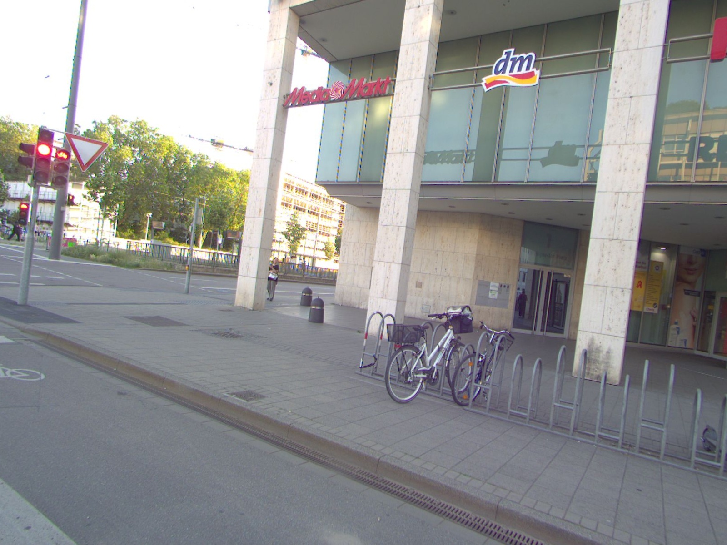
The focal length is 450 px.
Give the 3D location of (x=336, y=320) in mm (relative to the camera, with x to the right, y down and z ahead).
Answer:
(-869, 1498, 14484)

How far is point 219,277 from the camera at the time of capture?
99.4ft

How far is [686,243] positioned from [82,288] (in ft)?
70.5

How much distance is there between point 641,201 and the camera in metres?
8.50

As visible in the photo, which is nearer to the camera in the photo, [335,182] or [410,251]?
[410,251]

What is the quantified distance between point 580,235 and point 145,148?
257ft

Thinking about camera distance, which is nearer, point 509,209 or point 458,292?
point 509,209

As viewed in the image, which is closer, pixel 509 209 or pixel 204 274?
pixel 509 209

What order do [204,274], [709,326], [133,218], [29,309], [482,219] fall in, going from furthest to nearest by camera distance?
1. [133,218]
2. [204,274]
3. [709,326]
4. [482,219]
5. [29,309]

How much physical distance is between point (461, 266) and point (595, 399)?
9.87 m

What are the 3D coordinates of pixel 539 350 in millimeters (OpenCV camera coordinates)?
(4991, 2141, 12501)

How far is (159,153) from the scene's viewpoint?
79420 mm

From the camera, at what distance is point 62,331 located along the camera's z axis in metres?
7.30

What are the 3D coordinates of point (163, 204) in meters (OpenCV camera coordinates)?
(-35.10, -11.51, 80.44)

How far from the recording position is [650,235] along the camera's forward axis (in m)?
16.2

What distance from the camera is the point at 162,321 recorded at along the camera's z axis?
400 inches

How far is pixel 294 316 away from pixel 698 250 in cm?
1633

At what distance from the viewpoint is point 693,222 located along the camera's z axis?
515 inches

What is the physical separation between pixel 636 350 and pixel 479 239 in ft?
22.5

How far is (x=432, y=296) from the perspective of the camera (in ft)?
57.1

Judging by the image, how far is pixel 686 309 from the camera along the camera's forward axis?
17776 mm

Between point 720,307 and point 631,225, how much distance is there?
1236cm

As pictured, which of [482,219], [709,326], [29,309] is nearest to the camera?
[29,309]
